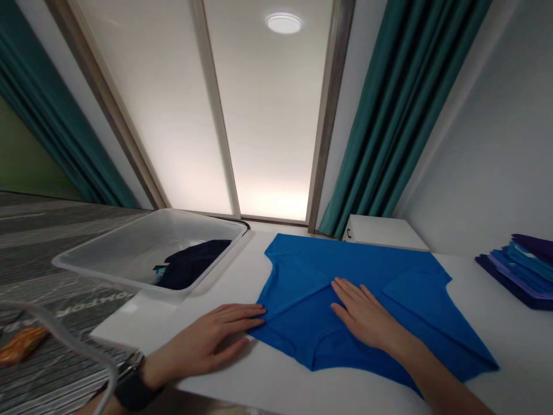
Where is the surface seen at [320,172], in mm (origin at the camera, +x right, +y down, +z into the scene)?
(348, -358, 1381)

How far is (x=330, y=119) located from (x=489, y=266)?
1.221 m

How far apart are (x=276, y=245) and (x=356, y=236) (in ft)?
2.486

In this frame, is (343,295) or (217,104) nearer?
(343,295)

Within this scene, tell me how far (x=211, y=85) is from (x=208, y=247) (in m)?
1.447

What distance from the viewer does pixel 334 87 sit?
1.028 metres

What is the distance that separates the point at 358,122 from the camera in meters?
1.006

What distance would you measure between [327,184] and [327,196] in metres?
0.133

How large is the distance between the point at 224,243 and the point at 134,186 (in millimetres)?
2010

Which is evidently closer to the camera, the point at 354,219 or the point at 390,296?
the point at 390,296

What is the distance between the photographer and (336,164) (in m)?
1.233

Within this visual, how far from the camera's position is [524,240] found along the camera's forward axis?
394mm

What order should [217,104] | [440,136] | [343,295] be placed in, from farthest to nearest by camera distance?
[217,104]
[440,136]
[343,295]

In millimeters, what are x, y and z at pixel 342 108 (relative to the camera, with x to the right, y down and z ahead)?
(397, -784, 1055)

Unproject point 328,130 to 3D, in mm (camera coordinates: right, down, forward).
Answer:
(351, -684, 1185)

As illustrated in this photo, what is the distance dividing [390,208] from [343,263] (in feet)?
3.529

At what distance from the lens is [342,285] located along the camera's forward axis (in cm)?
38.1

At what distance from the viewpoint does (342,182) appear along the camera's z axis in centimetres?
126.3

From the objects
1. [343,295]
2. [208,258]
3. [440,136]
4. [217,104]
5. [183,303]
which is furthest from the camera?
[217,104]

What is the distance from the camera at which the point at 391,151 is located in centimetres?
103.6

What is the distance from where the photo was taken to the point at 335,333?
0.310 metres

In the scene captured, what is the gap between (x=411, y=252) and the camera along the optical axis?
53.0 centimetres

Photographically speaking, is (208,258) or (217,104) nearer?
(208,258)
